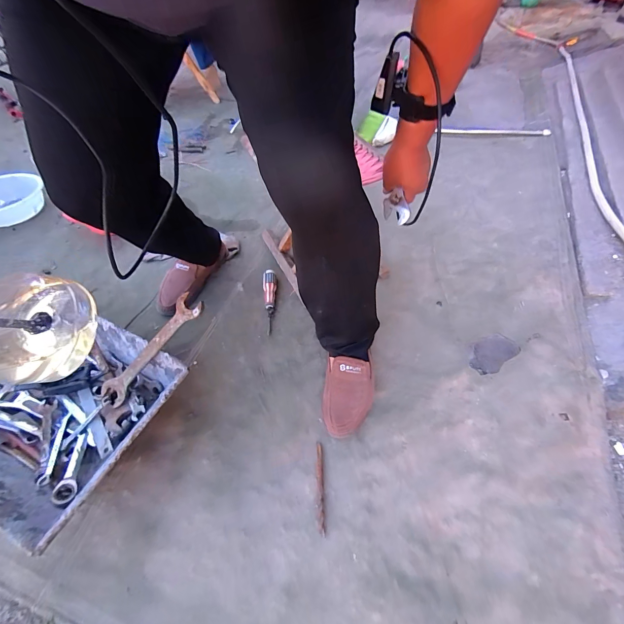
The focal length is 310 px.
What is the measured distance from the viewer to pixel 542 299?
766 millimetres

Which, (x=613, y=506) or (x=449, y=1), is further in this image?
(x=613, y=506)

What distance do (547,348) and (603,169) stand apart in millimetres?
781

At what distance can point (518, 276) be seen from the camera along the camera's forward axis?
0.816m

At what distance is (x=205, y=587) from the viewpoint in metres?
0.497

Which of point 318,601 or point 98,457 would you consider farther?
point 98,457

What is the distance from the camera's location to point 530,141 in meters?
1.259

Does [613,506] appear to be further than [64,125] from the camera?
Yes

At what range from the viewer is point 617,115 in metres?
1.156

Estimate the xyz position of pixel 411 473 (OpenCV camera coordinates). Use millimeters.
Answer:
(181, 288, 567)

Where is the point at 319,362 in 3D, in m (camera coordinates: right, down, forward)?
(0.020, 0.112, 0.706)

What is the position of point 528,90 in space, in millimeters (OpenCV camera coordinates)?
(1179, -1204, 1613)

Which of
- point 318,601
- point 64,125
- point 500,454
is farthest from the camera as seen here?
point 500,454

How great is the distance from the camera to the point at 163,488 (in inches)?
22.67

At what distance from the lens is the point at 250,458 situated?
598 millimetres

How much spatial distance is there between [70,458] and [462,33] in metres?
0.864

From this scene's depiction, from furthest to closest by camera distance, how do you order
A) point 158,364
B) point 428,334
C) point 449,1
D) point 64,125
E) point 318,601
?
point 428,334
point 158,364
point 318,601
point 64,125
point 449,1

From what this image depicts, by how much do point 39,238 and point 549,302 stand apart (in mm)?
1568

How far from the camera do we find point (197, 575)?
0.507 metres

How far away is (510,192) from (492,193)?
55 mm

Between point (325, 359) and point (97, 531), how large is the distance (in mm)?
477

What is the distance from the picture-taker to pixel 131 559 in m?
0.516

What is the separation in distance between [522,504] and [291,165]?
641 mm
